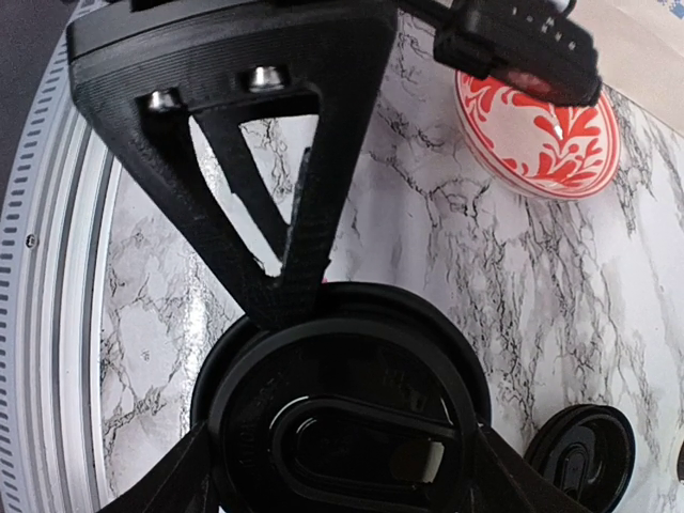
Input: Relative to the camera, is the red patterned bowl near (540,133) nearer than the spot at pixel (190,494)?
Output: no
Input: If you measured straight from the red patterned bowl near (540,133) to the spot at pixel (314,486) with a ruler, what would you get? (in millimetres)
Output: around 248mm
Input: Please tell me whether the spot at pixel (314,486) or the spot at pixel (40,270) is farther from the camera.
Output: the spot at pixel (40,270)
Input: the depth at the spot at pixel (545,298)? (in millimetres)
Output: around 214mm
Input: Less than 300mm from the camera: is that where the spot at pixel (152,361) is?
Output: yes
